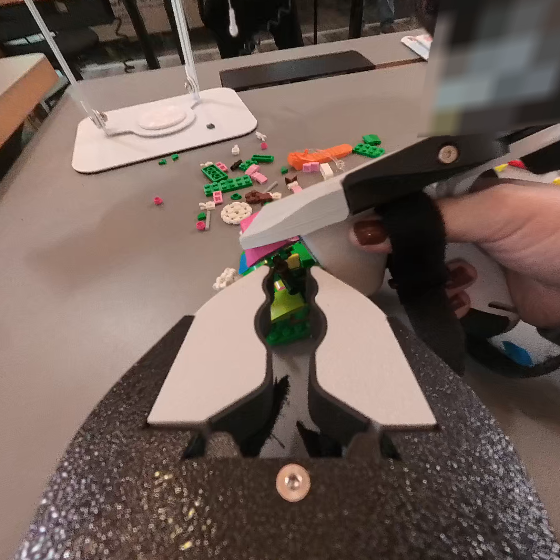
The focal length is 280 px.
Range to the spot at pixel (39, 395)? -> 0.171 m.
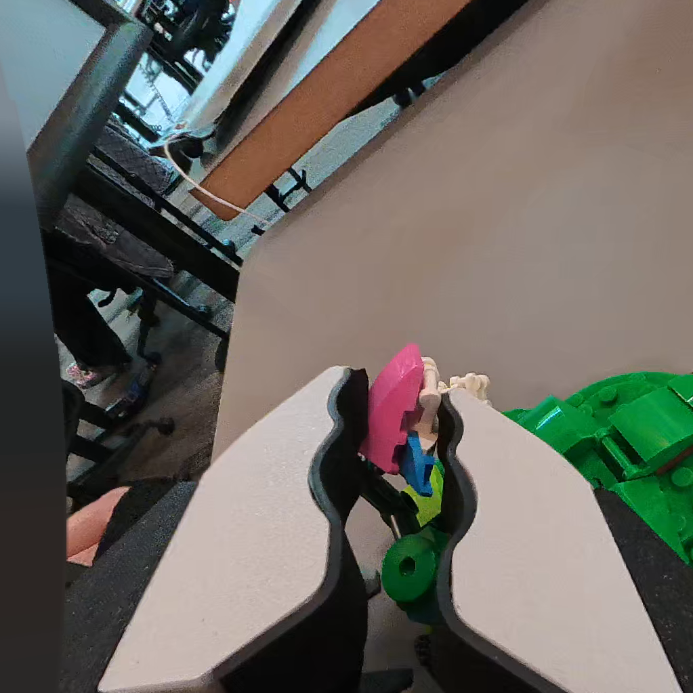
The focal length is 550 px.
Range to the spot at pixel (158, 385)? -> 2.592 m.
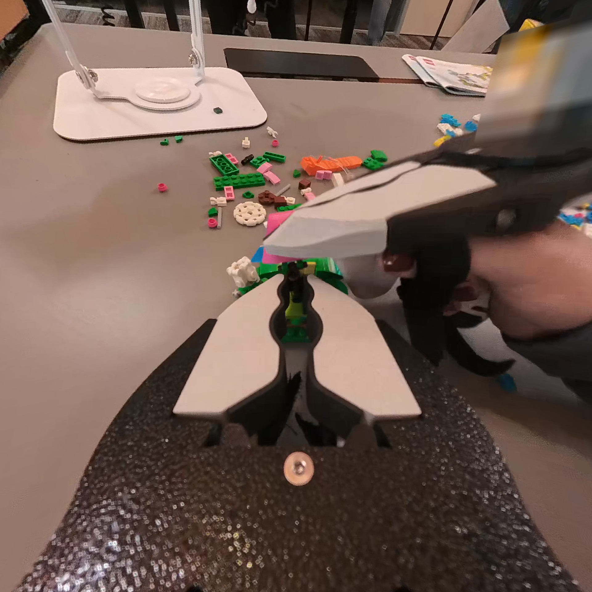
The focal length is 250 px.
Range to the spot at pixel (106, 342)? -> 0.154 m.
